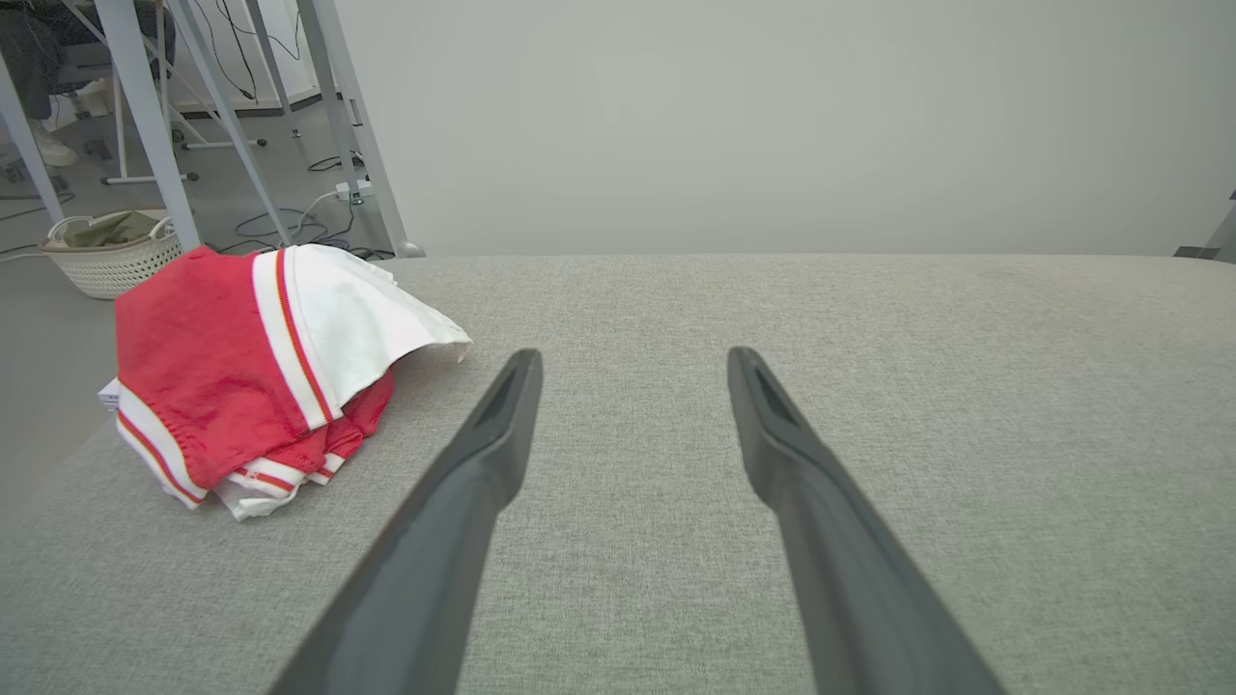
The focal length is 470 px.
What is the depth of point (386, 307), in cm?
26.1
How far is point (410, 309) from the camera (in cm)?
27.1
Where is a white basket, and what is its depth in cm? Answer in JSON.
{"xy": [104, 268], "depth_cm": 100.4}
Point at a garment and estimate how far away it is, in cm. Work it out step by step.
Location: (264, 336)
Endpoints: (171, 262), (353, 451)
Apparent size = √((353 − 171)² + (451 − 262)²) = 262 px
Actual size ≈ 13.4 cm
Distance from the camera = focal length × actual size / apparent size = 470 × 13.4 / 262 = 24.0 cm
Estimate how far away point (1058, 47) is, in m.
0.492
